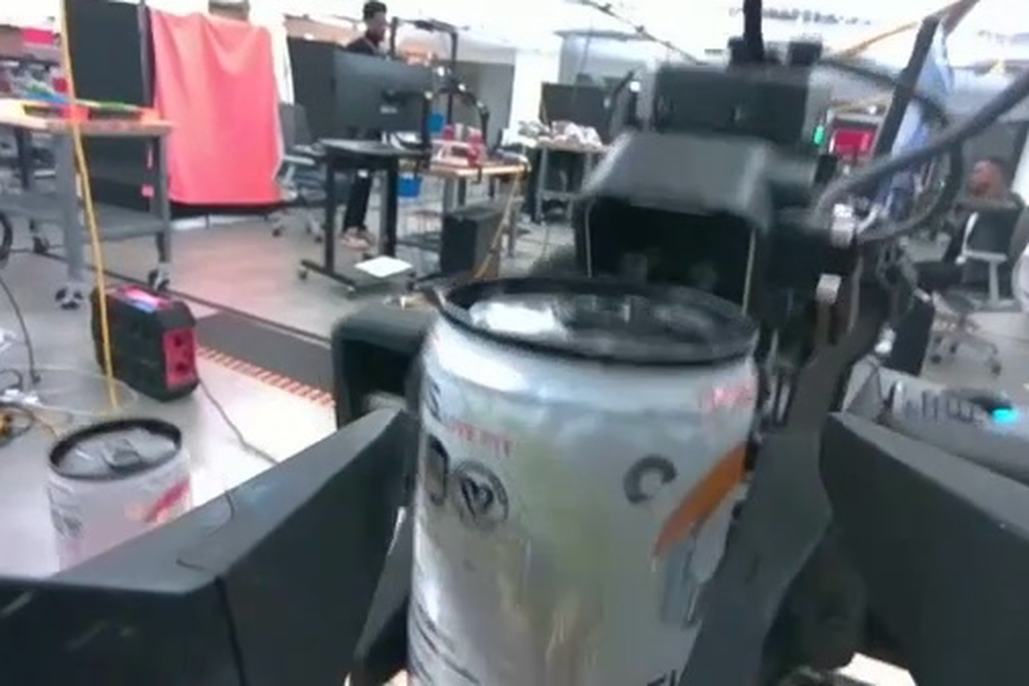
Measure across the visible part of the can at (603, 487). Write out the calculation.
Actual size ≈ 5.0 cm
Edges: (422, 477), (738, 496)
Size in the image = sqrt((738 - 422)^2 + (496 - 477)^2) = 317 px
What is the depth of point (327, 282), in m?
4.50
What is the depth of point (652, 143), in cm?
17.6
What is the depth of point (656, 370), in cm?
9.6
